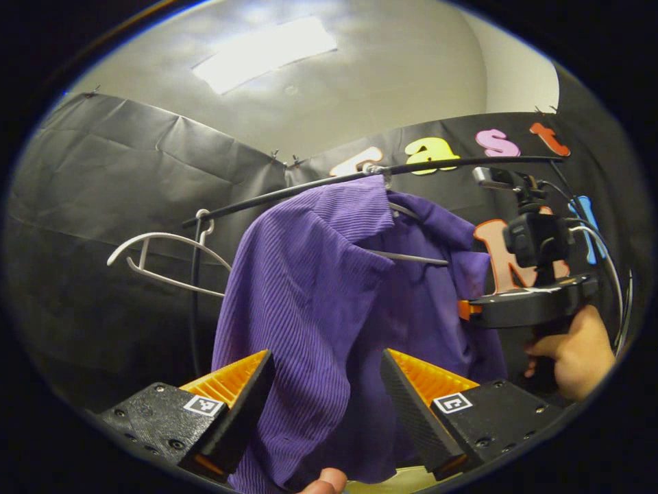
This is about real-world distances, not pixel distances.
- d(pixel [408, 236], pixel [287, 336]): 238 mm.
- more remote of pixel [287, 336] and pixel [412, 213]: Pixel [412, 213].
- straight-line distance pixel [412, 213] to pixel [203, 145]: 821 mm.
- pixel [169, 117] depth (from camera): 524 mm.
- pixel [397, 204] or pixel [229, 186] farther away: Pixel [229, 186].
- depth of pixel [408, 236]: 305 mm.
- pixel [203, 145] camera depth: 672 mm.
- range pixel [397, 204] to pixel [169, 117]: 893 mm.
